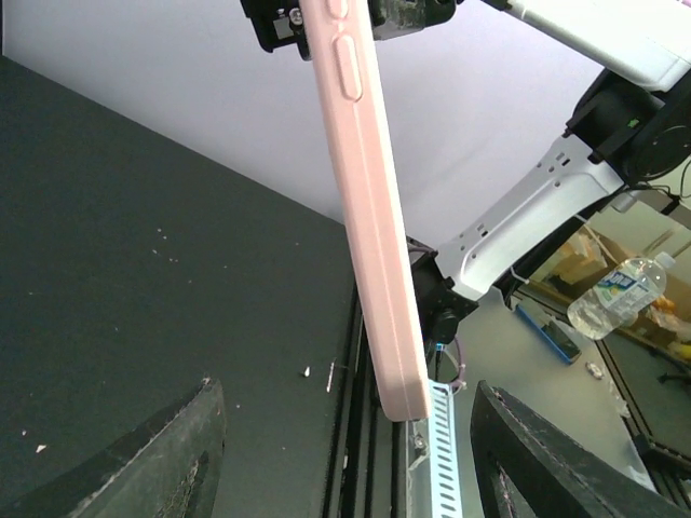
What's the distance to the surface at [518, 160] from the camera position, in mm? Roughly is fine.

Close to 735 millimetres.

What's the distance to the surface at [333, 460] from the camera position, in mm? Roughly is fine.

Close to 430 millimetres.

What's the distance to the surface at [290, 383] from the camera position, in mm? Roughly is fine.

Close to 471 millimetres.

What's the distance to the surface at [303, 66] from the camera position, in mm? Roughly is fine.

Close to 668 millimetres.

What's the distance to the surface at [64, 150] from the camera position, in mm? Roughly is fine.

Close to 562 millimetres.

